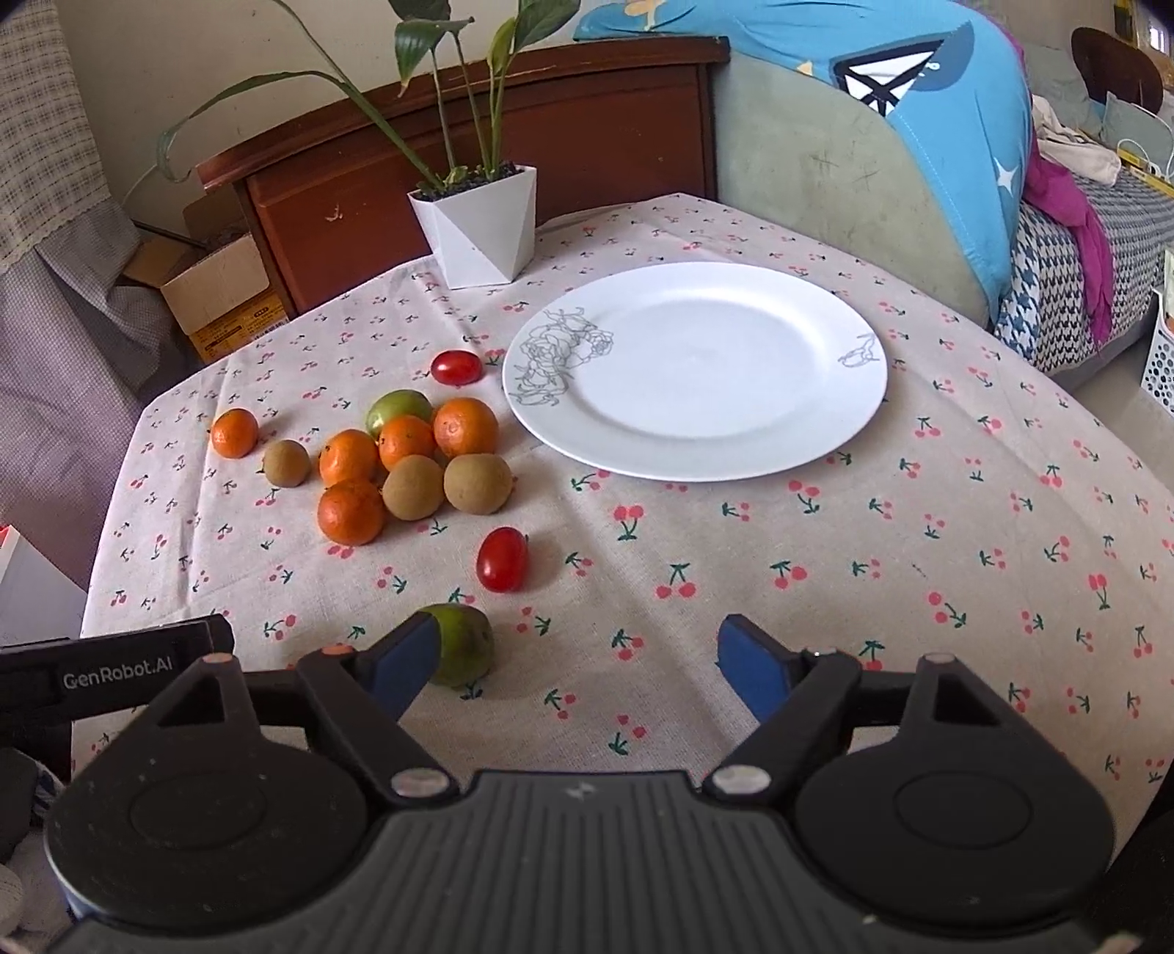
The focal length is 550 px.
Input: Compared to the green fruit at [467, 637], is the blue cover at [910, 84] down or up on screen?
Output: up
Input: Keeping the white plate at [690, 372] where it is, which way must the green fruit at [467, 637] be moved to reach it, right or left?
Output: right
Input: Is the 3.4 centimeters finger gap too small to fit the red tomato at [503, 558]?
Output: no
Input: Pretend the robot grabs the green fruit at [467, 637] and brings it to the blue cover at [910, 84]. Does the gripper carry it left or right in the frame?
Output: right
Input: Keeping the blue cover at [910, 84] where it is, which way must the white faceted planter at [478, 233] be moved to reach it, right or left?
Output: right
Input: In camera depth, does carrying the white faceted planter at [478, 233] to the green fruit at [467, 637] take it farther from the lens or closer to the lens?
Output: closer
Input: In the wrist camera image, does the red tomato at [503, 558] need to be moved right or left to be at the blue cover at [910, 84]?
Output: right
